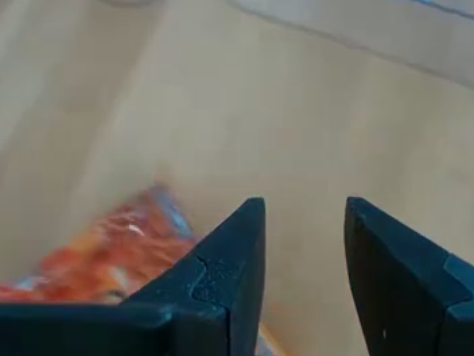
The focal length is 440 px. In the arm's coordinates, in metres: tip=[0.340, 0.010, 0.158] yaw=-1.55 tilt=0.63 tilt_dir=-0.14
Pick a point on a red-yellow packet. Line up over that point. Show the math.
Red-yellow packet: pixel (131, 246)
Where the gripper would land: (249, 240)
Gap right in the picture ≈ -0.062 m
Gap up in the picture ≈ -0.005 m
Picture right, in the arm's axes = (cos(yaw), sin(yaw)) = (cos(-1.55), sin(-1.55)) = (0.021, -1.000)
Picture up, in the arm's axes = (-sin(yaw), cos(yaw)) = (1.000, 0.021)
Move = gap right × picture right + gap up × picture up = -0.062 × (0.021, -1.000) + (-0.005) × (1.000, 0.021) = (-0.006, 0.062) m
Goal = tip + move = (0.340, 0.010) + (-0.006, 0.062) = (0.334, 0.072) m
Length of the move = √((-0.006)² + 0.062²) = 0.062 m
Already lined up (within 0.02 m)? 0.062 ≥ 0.02, so no
